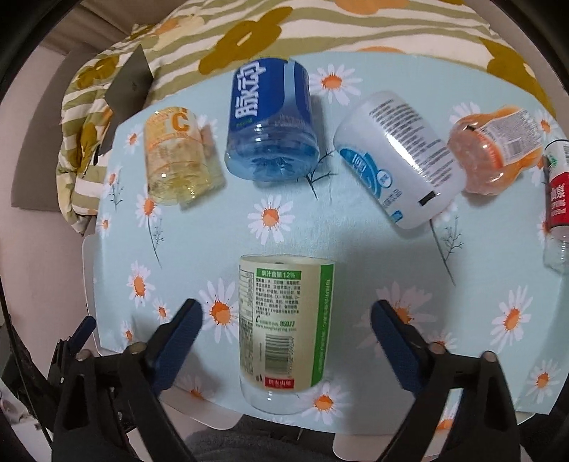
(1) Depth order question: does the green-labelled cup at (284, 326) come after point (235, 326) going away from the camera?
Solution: No.
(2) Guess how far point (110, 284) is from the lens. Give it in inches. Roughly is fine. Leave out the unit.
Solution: 10
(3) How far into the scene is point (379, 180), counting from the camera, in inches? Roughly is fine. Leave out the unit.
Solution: 4
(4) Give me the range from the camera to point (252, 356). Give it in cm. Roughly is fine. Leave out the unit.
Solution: 12
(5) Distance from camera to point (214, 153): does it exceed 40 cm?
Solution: No.
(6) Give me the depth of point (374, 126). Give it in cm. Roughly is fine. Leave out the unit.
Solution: 10
